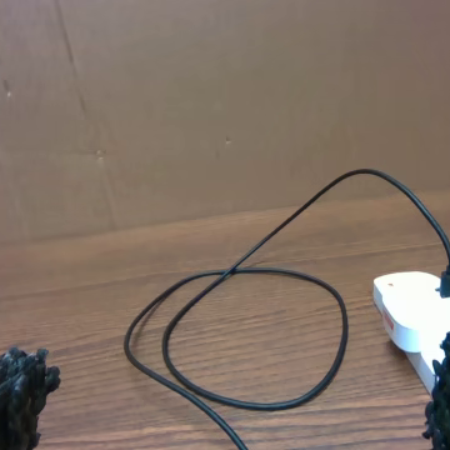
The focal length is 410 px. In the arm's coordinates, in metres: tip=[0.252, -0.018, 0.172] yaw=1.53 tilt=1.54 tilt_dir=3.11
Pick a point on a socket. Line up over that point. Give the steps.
Socket: pixel (434, 314)
Where the gripper would land: below the image
Offset right in the image ≈ 0.123 m
Offset up in the image ≈ 0.166 m
Image right, in the arm's axes = (cos(yaw), sin(yaw)) = (cos(1.53), sin(1.53)) = (0.041, 0.999)
Image up, in the arm's axes = (-sin(yaw), cos(yaw)) = (-0.999, 0.041)
Move = offset right × image right + offset up × image up = 0.123 × (0.041, 0.999) + 0.166 × (-0.999, 0.041) = (-0.161, 0.130) m
New position = tip + move = (0.252, -0.018) + (-0.161, 0.130) = (0.091, 0.112) m
Length of the move = √((-0.161)² + 0.130²) = 0.207 m
Lined up before the move (within 0.02 m)? 0.207 ≥ 0.02, so no
